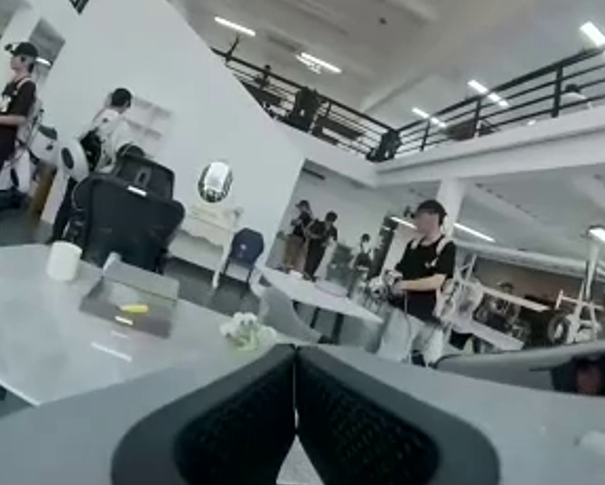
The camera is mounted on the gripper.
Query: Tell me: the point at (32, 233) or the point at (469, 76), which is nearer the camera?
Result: the point at (32, 233)
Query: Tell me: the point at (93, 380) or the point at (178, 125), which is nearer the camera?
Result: the point at (93, 380)
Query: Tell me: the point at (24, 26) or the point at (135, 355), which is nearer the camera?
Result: the point at (135, 355)
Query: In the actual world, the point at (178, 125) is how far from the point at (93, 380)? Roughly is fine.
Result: 408 centimeters
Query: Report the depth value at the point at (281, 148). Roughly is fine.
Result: 451 centimeters
